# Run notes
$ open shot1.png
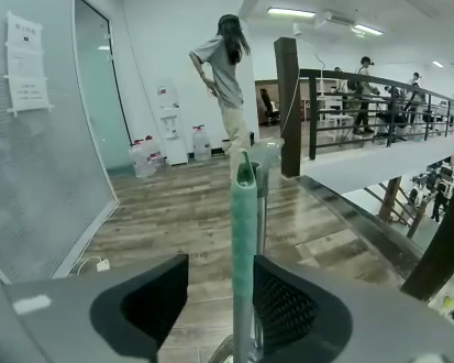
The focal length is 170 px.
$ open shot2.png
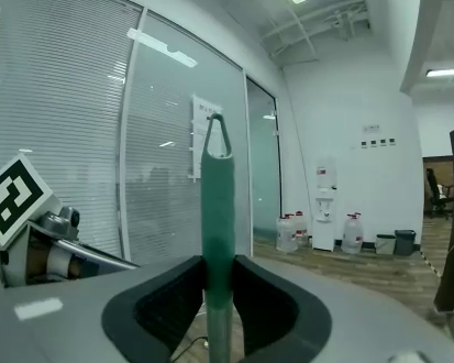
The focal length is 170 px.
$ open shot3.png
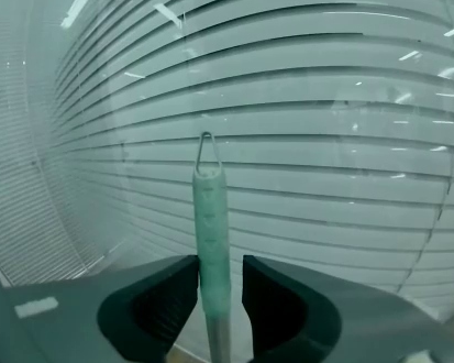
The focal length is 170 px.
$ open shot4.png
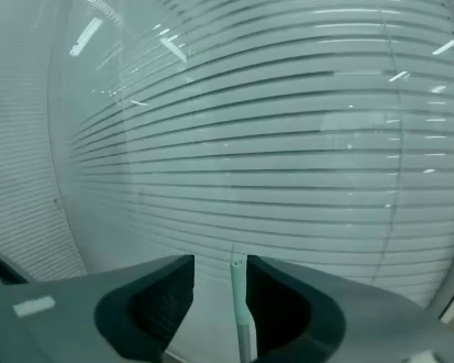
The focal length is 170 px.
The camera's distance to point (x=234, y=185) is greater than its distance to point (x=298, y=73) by 0.07 m.
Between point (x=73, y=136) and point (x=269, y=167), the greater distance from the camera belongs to point (x=73, y=136).
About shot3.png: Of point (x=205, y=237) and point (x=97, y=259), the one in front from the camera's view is point (x=205, y=237).
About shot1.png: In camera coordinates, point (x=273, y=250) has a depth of 0.86 m.
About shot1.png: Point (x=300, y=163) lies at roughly 1.63 m from the camera.
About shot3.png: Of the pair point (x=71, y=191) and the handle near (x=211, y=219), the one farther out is point (x=71, y=191).
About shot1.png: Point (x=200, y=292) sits 0.69 m from the camera.
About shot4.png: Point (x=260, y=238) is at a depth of 0.24 m.
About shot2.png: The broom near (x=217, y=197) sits 0.10 m from the camera.
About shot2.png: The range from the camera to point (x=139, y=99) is 0.91 m.
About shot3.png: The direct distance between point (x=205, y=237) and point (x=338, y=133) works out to 0.11 m.
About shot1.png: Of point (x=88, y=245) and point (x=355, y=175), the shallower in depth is point (x=88, y=245).
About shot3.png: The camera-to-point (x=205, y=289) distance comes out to 0.10 m.
